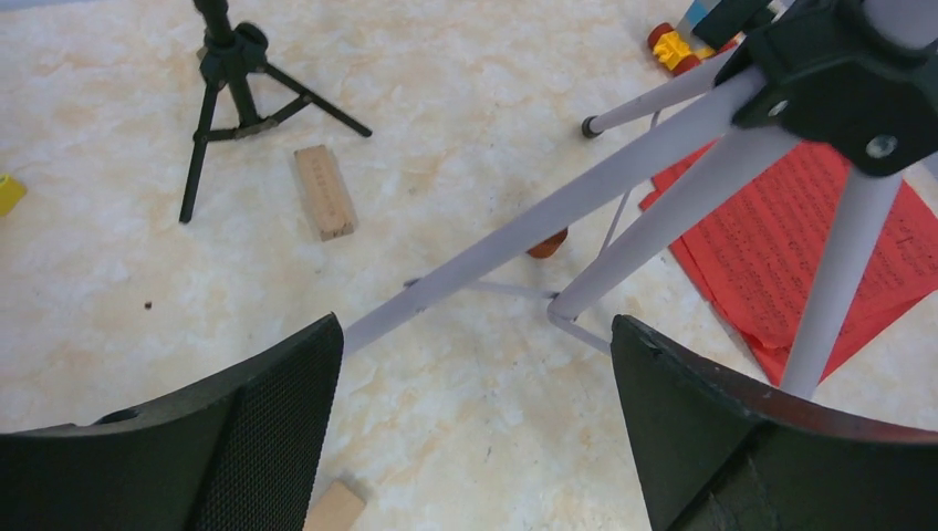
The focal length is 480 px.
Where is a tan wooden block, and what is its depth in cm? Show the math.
Location: (326, 201)
Edges: (303, 198), (345, 185)
Size in pixels = sqrt((345 - 303)^2 + (198 - 185)^2) = 44 px
Actual size: about 3.3 cm
Distance = focal length * actual size / size in pixels = 480 * 3.3 / 44 = 36.0 cm
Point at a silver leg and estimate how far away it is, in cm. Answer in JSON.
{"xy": [867, 198], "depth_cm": 15.4}
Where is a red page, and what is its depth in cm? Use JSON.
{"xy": [747, 254], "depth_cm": 43.3}
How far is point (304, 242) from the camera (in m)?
0.358
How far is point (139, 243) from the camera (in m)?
0.333
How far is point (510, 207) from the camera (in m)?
0.405
